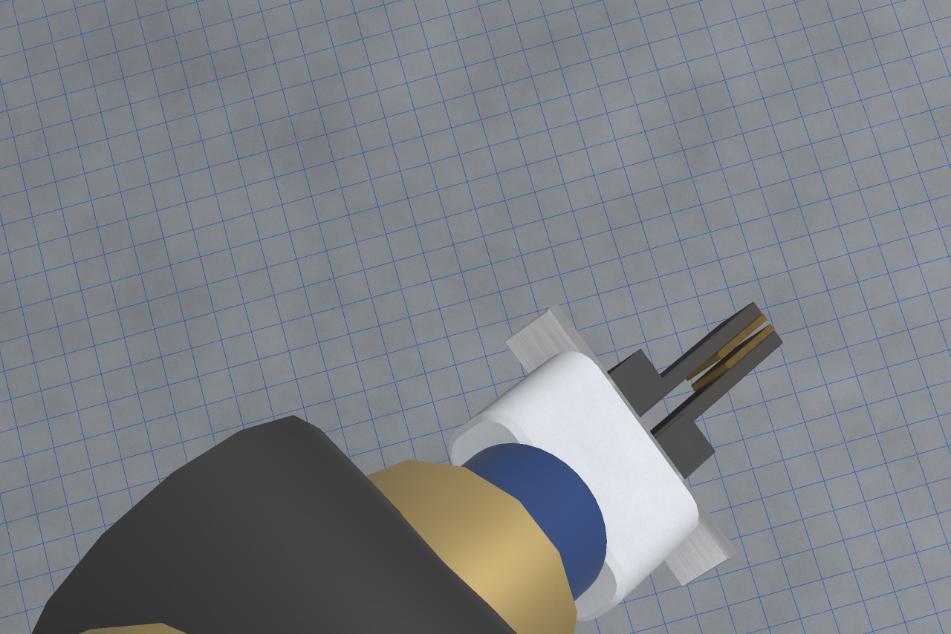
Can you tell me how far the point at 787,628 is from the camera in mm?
1316

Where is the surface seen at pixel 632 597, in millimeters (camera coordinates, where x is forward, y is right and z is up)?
(1326, 68, -121)

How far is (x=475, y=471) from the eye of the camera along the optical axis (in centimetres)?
84.0

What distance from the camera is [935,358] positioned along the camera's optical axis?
4.439ft

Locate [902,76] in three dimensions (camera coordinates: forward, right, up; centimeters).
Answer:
(140.2, 19.5, 11.0)

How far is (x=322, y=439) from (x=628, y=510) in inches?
4.94

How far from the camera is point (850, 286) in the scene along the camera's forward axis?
1368 mm

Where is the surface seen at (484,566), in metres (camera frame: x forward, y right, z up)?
(0.783, 0.002, -0.063)

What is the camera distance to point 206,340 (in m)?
1.385

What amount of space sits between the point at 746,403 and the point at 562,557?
532 mm

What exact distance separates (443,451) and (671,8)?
0.779ft

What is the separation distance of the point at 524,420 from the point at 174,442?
529 millimetres

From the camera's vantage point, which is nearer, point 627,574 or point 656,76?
point 627,574

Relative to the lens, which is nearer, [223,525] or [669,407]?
[223,525]

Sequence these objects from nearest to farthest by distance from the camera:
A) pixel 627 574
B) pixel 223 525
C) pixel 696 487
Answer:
pixel 223 525 → pixel 627 574 → pixel 696 487

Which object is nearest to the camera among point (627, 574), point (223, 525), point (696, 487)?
point (223, 525)

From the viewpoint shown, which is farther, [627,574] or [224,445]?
[627,574]

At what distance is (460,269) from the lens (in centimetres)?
138.7

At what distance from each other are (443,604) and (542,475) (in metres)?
0.102

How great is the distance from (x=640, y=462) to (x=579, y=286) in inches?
19.46

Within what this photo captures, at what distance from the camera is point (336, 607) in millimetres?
732

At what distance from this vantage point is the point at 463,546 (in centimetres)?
78.1

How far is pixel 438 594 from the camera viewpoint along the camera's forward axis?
0.749 meters
